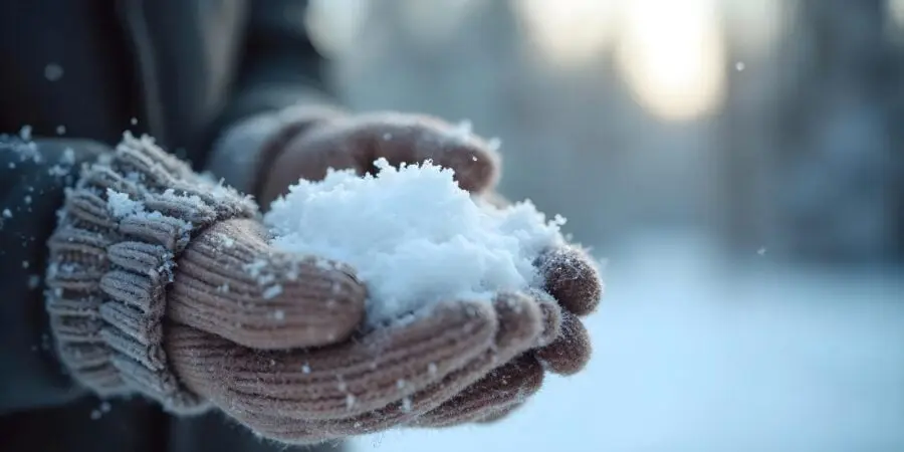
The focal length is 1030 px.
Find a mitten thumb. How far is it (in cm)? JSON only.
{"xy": [261, 291], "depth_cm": 38.1}
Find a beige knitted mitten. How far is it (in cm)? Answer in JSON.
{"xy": [272, 317], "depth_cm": 37.6}
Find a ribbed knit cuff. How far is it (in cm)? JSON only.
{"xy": [129, 266], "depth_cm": 42.4}
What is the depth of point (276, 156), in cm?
57.5
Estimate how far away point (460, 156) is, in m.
0.505
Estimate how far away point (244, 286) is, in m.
0.388
